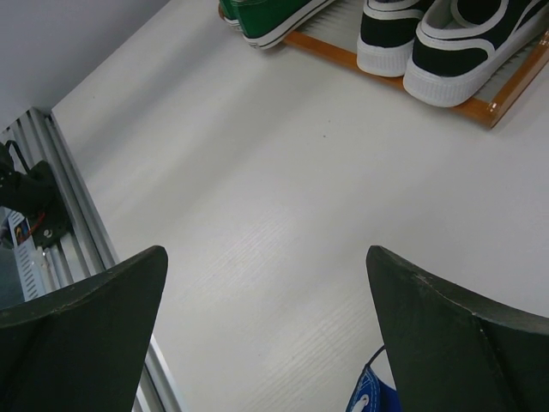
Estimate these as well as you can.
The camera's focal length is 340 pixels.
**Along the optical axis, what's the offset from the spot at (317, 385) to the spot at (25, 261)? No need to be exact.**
227 millimetres

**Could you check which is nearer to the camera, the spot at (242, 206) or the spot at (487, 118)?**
the spot at (487, 118)

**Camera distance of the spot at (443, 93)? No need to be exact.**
348 millimetres

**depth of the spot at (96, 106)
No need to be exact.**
671 millimetres

